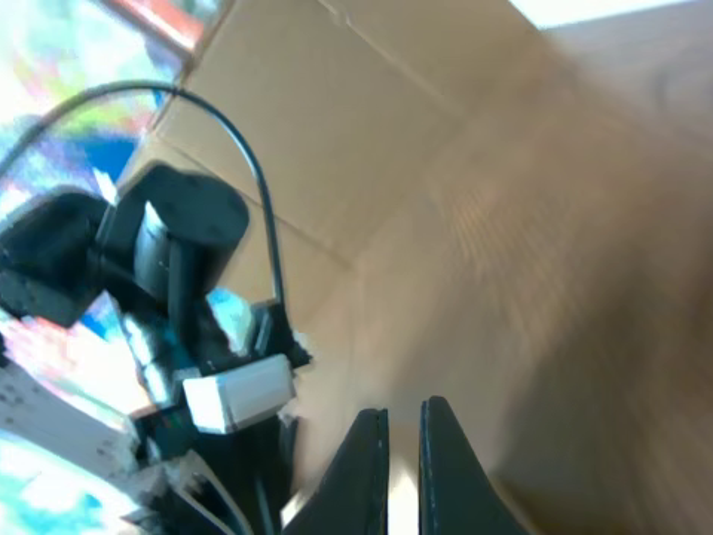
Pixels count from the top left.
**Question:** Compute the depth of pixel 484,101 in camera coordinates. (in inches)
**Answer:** ~37.1in

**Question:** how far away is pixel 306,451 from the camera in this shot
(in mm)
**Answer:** ~687mm

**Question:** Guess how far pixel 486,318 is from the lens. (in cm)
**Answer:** ~47.1cm

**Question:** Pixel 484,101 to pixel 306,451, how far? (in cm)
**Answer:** ~72.0cm

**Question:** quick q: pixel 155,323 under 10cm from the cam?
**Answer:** no

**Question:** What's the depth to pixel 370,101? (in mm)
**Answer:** ~952mm

